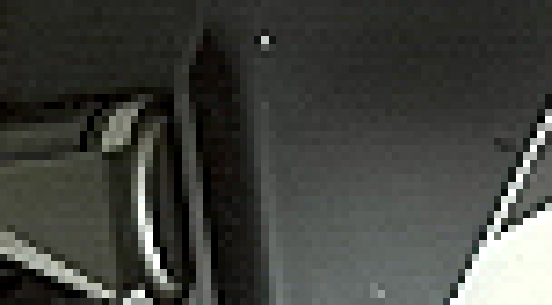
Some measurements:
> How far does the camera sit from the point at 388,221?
0.391 m
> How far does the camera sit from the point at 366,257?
0.392 m
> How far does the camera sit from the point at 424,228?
0.387 m
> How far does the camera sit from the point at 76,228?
0.315 m
